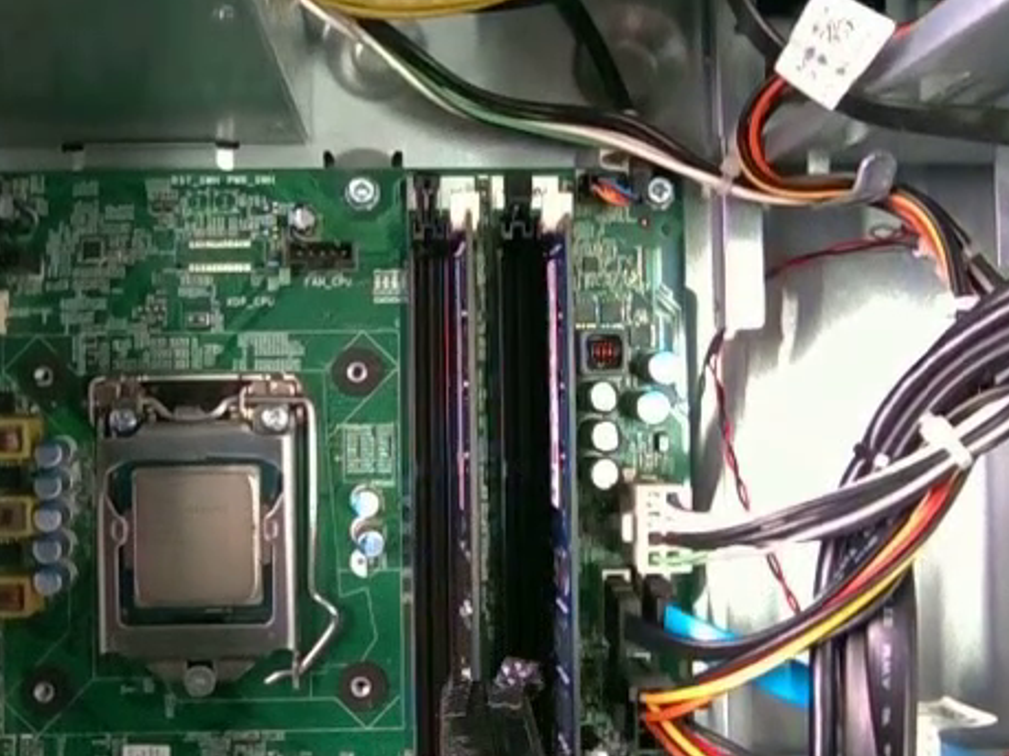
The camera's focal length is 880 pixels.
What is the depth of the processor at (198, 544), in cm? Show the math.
Physical size ≈ 3.4 cm
Opposite edges: (198, 464), (198, 609)
Size in pixels = 609 - 464 = 145 px
Depth = focal length * physical size / size in pixels = 880 * 3.4 / 145 = 20.6 cm
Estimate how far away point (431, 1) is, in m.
0.186
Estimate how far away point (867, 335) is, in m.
0.232
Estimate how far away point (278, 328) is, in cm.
21.1
